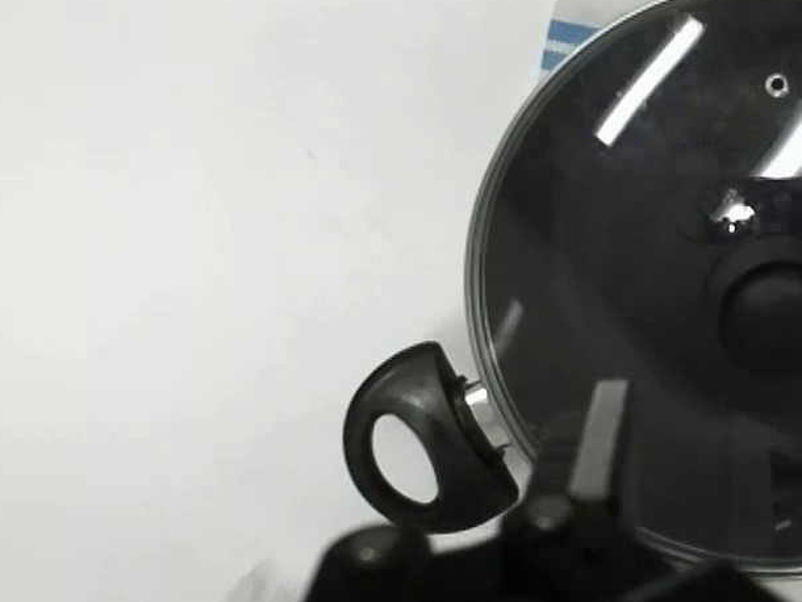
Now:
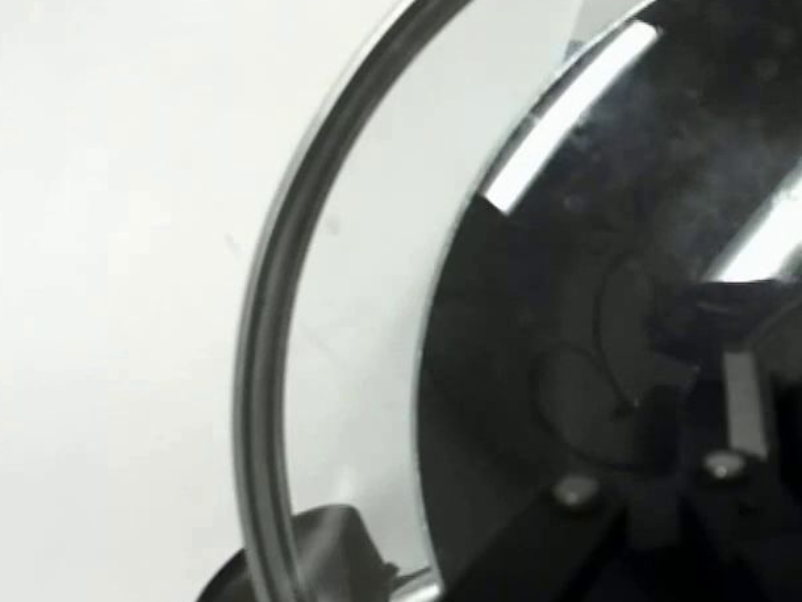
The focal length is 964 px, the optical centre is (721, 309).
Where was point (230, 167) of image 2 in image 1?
[305, 99]
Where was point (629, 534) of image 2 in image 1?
on the gripper
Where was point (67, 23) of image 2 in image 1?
out of view
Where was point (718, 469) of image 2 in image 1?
on the gripper
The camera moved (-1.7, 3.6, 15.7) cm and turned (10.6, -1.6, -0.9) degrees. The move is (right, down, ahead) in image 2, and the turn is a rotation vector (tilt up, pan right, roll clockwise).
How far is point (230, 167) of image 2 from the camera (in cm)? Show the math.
In image 1: (305, 99)
Lens distortion: small
Corrected for the turn = (305, 99) rotated by (-10.6, 1.6, 0.9) degrees = (348, 276)
Disparity in x = 348 − 230 = 118 px
Pixels from centre = 348 − 721 = -373 px
Depth = (focal length × move right − pixels from centre × move ahead) / disparity = (964 × (-1.7) − (-373) × 15.7) / 118 = (-1638.8 − (-5856.1)) / 118 = 4217.3 / 118 = 35.7 cm
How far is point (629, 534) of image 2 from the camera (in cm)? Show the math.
In image 1: it moves with the camera, so can't triangulate
Depth ≈ 11.8 cm
